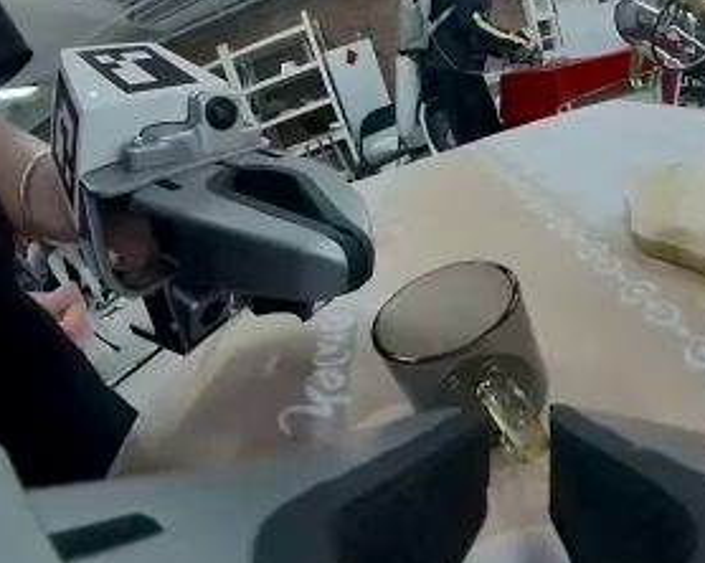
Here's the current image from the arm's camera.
is point [242, 328] nearer to camera compared to point [632, 221]
(yes/no) -> no
is point [650, 204] nearer to camera compared to point [244, 254]
(yes/no) -> no
Could you estimate how far point [257, 265] is from the camera? -> about 157 mm
Need depth of point [351, 229] from the camera. -> about 162 mm
What depth does the camera see point [313, 290] at? -> about 156 mm
